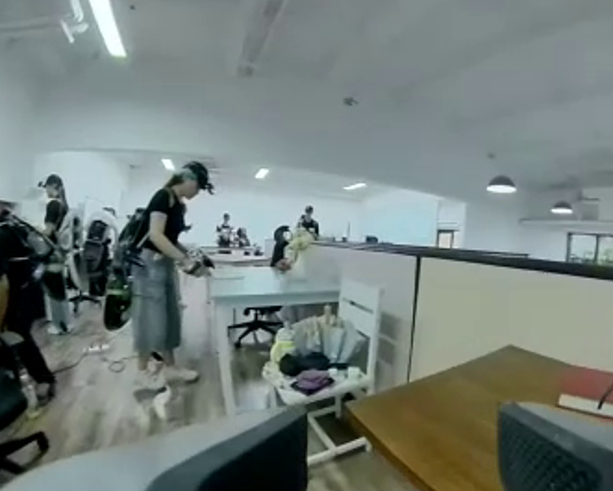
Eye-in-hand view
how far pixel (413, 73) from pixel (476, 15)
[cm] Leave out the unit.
131.4
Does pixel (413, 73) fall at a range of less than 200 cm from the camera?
Nope.
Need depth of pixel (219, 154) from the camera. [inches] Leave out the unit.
161.1
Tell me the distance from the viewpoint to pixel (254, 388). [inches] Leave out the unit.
72.5
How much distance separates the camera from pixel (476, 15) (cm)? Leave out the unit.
213.5
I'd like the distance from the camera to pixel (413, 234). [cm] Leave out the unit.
554.5
